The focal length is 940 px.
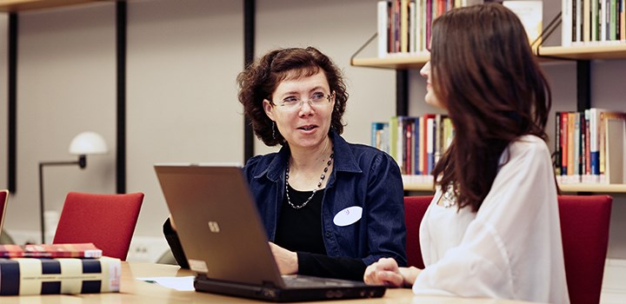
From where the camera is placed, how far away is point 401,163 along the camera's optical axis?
13.9ft

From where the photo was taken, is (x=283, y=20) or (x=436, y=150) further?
(x=283, y=20)

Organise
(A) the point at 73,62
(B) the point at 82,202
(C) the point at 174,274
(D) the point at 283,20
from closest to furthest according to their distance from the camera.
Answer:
(C) the point at 174,274 → (B) the point at 82,202 → (D) the point at 283,20 → (A) the point at 73,62

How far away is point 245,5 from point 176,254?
2.81 m

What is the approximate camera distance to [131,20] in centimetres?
576

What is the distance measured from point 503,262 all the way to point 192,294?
668mm

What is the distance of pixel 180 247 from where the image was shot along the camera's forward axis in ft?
8.52

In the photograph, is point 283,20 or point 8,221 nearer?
point 283,20

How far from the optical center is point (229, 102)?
5.31 m

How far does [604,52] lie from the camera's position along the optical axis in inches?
147

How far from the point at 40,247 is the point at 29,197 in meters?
4.24

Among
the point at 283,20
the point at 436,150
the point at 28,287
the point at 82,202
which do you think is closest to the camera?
the point at 28,287

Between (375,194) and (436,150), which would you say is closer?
(375,194)

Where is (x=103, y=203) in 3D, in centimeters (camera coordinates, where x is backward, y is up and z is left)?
(-328, -18, 73)

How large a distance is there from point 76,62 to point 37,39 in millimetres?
421

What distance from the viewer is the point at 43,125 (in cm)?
618

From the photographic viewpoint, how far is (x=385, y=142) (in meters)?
4.30

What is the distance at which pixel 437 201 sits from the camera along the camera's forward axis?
89.1 inches

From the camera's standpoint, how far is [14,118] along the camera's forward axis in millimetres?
6305

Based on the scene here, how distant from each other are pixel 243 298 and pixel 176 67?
12.4ft

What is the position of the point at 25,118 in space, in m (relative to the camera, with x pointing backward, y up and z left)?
(-6.27, 0.22, 1.92)

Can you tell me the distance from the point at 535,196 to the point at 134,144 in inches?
160

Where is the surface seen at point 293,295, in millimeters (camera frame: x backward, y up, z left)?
(-1837, -282, 38)
